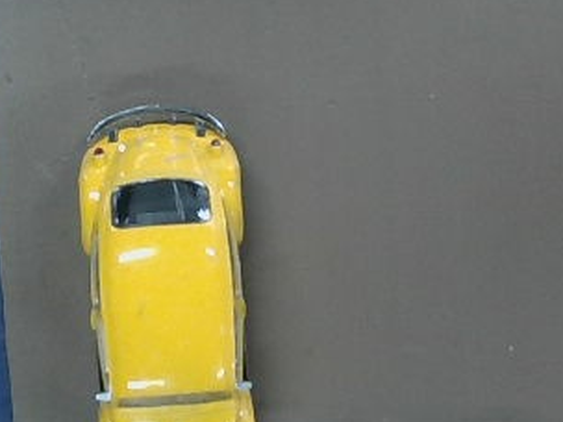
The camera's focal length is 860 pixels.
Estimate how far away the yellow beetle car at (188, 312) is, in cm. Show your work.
True size ≈ 4.4 cm
Endpoints: (91, 320), (244, 309)
Apparent size = √((244 − 91)² + (320 − 309)²) = 153 px
Depth = focal length × true size / apparent size = 860 × 4.4 / 153 = 24.7 cm
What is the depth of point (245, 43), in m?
0.267
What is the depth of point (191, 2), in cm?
26.6
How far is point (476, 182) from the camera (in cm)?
27.3
